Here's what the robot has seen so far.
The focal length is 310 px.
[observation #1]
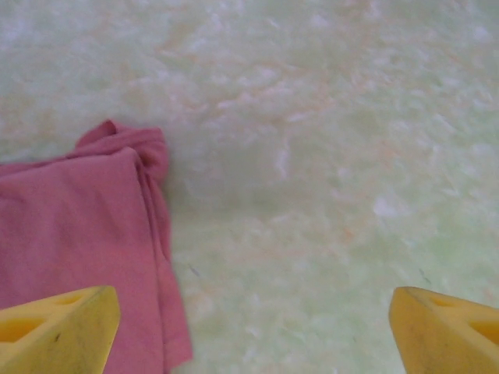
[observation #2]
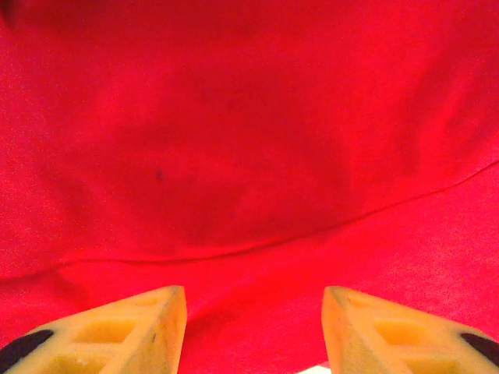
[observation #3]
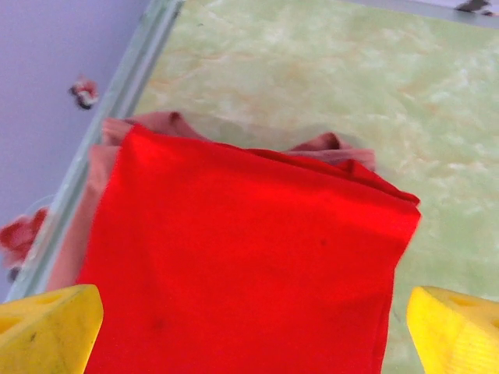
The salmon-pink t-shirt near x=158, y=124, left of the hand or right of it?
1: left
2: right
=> 1
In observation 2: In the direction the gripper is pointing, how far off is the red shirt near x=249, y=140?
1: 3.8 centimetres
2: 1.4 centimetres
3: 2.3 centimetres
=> 1
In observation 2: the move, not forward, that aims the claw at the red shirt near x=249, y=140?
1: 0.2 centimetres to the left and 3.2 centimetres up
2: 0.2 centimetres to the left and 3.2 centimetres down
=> 1
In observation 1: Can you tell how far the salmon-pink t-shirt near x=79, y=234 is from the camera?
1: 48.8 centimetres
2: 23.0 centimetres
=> 2
